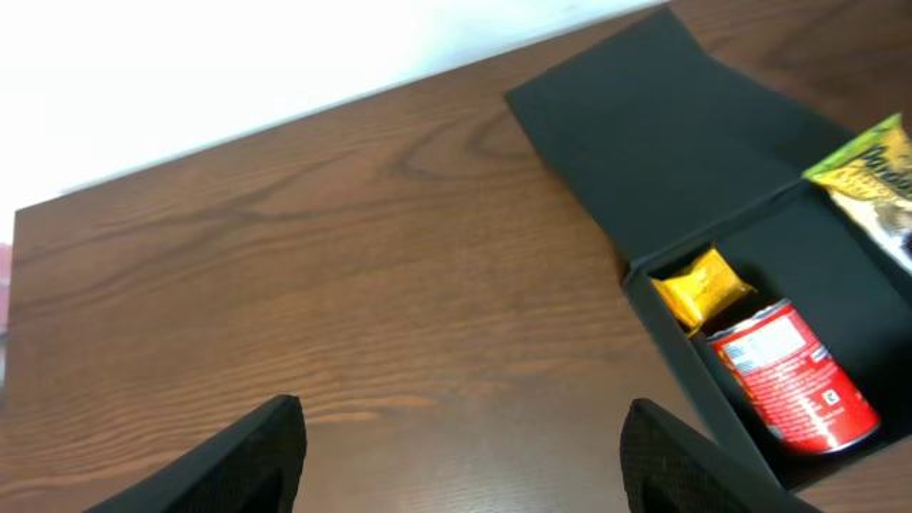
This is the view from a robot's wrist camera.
### State the distance between the gripper fingertips and the yellow-orange snack packet located at [707, 287]. Reply in plain English.
The distance from the fingertips to the yellow-orange snack packet located at [707, 287] is 14 in.

### How far must you still advance to be level with the red can located at [818, 415]? Reply in plain English.
Ignoring sideways offset, the red can located at [818, 415] is ahead of the fingertips along the gripper's pointing direction by 7 in.

### Could you estimate how far the yellow packet located at [862, 173] is from the fingertips of the gripper? Reply in plain English.
The gap from the gripper tips to the yellow packet located at [862, 173] is around 14 in.

### Sideways, where's the red can located at [818, 415] compared to the fingertips? Reply in plain English.
The arm's lateral step to align the jaws with the red can located at [818, 415] is 10 in to the right.

